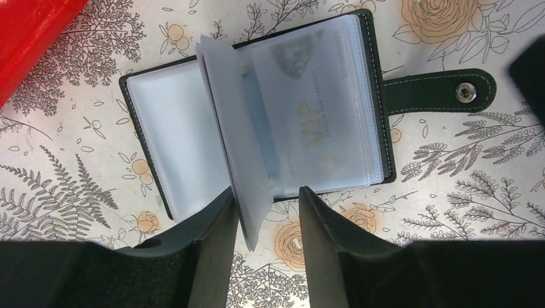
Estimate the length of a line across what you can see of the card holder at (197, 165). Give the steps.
Real size ~ 10.5 cm
Edges: (278, 33), (350, 187)
Size in the image = sqrt((350 - 278)**2 + (187 - 33)**2) = 170 px
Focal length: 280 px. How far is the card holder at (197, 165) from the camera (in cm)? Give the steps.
Distance from the camera = focal length * real size / size in the image = 280 * 10.5 / 170 = 17.3 cm
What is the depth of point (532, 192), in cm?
17.0
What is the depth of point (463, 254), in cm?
3.3
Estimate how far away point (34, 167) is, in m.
0.207
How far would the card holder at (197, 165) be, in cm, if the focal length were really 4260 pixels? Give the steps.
Distance from the camera = focal length * real size / size in the image = 4260 * 10.5 / 170 = 263.1 cm
